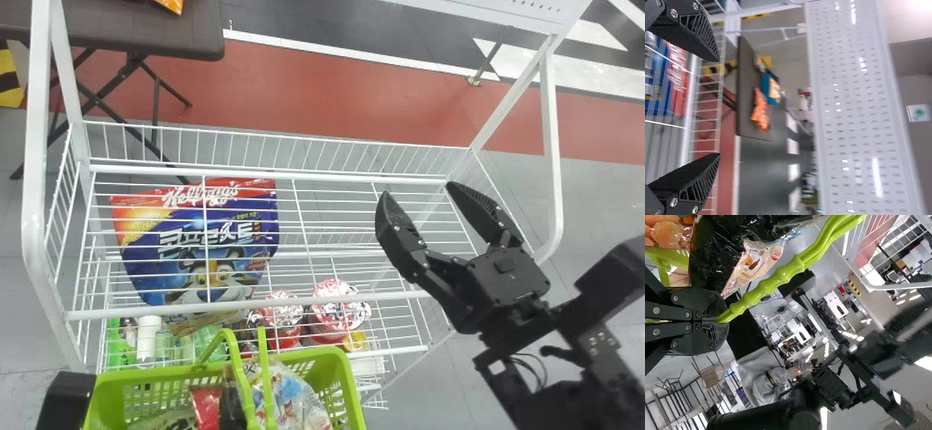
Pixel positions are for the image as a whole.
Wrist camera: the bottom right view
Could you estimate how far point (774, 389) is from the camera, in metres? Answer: 1.44 meters
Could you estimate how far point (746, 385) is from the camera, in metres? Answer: 1.49 meters
